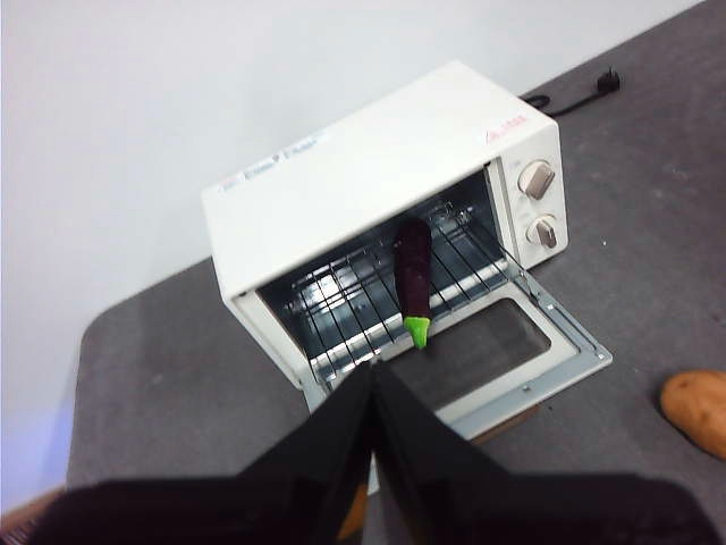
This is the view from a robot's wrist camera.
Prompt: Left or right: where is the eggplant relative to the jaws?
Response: Right, no doubt.

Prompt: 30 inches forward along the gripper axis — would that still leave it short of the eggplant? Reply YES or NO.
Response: NO

